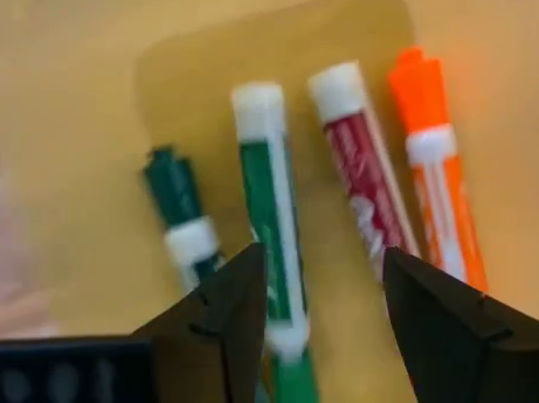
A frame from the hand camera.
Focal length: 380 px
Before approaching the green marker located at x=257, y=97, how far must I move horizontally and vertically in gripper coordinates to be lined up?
2.3 cm left, 4.3 cm up.
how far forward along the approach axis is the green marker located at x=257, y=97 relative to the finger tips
3.1 cm.
